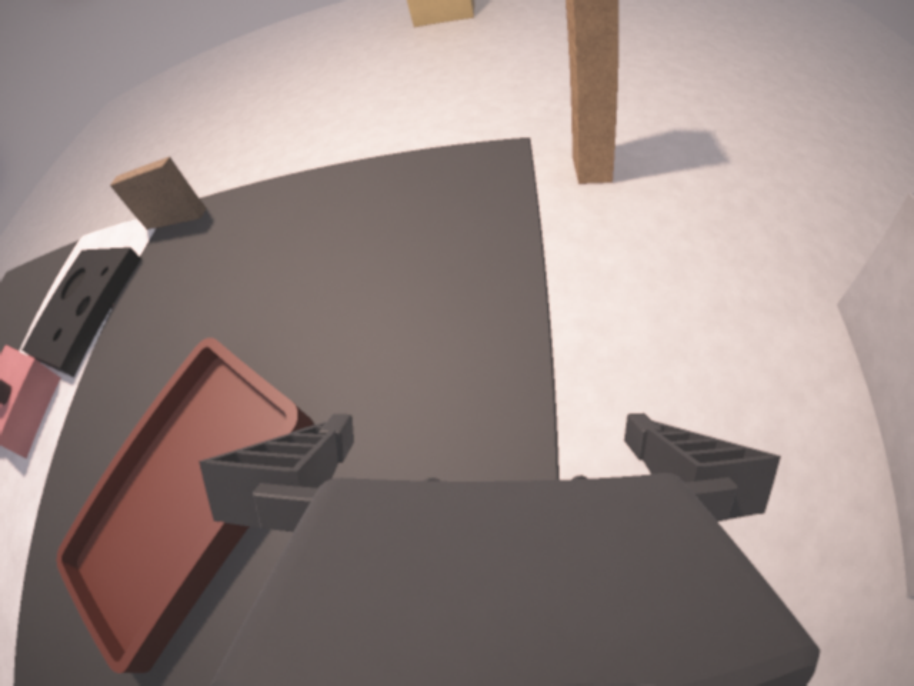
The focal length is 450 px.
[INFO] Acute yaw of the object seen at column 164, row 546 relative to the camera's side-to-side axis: 56°
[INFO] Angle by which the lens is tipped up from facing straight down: 33°
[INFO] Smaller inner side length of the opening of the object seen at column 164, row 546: 4.0 inches
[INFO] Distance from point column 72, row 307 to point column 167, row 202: 6.2 inches
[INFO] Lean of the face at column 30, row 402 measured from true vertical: 0°
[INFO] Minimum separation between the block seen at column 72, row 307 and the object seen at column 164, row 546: 6.5 inches
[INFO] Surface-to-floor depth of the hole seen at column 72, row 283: 0.3 inches
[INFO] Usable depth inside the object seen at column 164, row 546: 0.6 inches
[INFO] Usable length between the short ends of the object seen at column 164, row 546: 8.1 inches
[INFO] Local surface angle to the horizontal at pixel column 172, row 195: 90°
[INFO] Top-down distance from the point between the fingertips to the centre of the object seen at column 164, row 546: 8.6 inches
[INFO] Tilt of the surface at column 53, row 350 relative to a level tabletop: 0°
